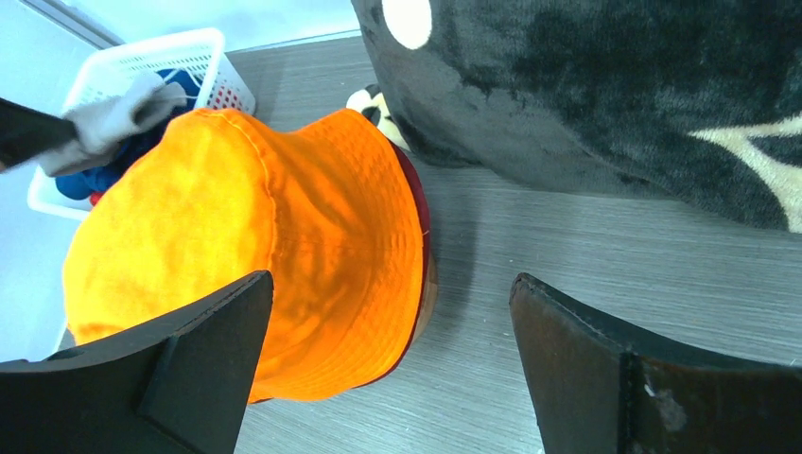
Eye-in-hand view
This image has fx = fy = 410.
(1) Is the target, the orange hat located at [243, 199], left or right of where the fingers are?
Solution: left
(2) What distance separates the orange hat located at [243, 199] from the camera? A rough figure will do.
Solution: 8 inches
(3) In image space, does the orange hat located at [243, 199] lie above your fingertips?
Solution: yes
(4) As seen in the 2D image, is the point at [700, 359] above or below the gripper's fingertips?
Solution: below
